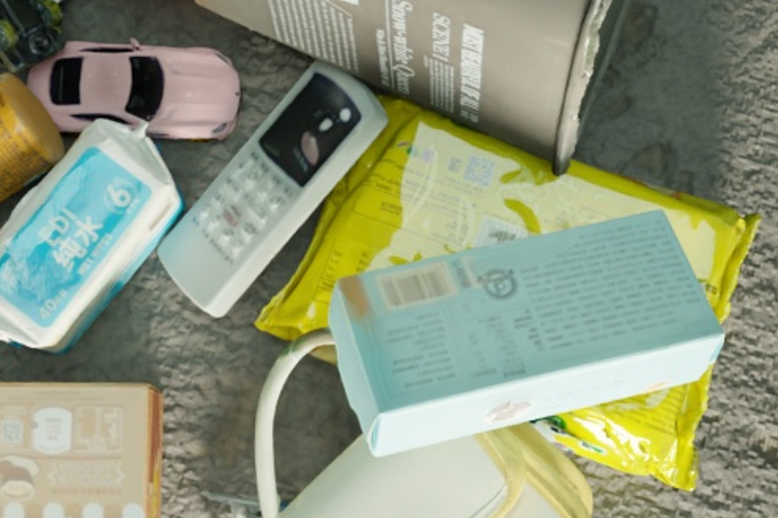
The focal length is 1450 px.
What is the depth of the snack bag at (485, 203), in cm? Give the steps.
Edges: (256, 319), (696, 463)
Physical size ≈ 25.0 cm
Size in pixels = sqrt((696 - 256)^2 + (463 - 319)^2) = 463 px
Distance from the camera = focal length * physical size / size in pixels = 1450 * 25.0 / 463 = 78.3 cm
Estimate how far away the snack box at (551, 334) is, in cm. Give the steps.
Edges: (339, 374), (701, 286)
Physical size ≈ 17.9 cm
Size in pixels = sqrt((701 - 339)^2 + (374 - 286)^2) = 373 px
Distance from the camera = focal length * physical size / size in pixels = 1450 * 17.9 / 373 = 69.6 cm
